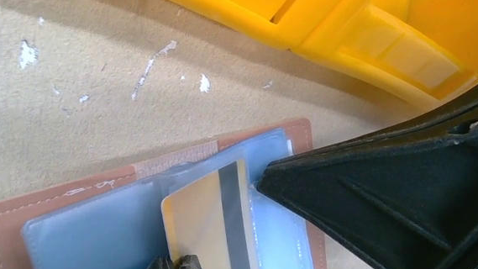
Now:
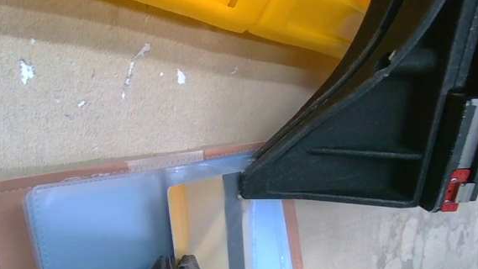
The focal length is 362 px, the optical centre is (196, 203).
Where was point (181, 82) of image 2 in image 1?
[203, 90]
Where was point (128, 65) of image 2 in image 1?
[147, 63]
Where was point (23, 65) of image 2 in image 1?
[25, 47]
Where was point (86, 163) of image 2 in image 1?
[76, 164]
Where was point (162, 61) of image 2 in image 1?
[187, 63]
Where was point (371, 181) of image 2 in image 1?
[384, 248]
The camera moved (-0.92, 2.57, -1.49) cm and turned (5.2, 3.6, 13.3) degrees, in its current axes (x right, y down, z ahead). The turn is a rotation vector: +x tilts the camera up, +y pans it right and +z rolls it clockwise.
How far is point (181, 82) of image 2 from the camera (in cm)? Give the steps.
Match in image 1: (203, 90)
Lens distortion: small
Corrected for the turn = (203, 90) rotated by (-5.2, -3.6, -13.3) degrees = (159, 129)
Disparity in y = 129 - 82 = 47 px
Pixels from centre = 129 - 203 = -74 px
Depth = (focal length * move down - pixels from centre * move ahead) / disparity = (362 * 2.57 - (-74) * (-1.49)) / 47 = (930.34 - 110.26) / 47 = 820.08 / 47 = 17.4 cm
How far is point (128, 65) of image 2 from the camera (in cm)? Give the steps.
Match in image 1: (147, 63)
Lens distortion: small
Corrected for the turn = (147, 63) rotated by (-5.2, -3.6, -13.3) degrees = (99, 115)
Disparity in y = 115 - 65 = 50 px
Pixels from centre = 115 - 203 = -88 px
Depth = (focal length * move down - pixels from centre * move ahead) / disparity = (362 * 2.57 - (-88) * (-1.49)) / 50 = (930.34 - 131.12) / 50 = 799.22 / 50 = 16.0 cm
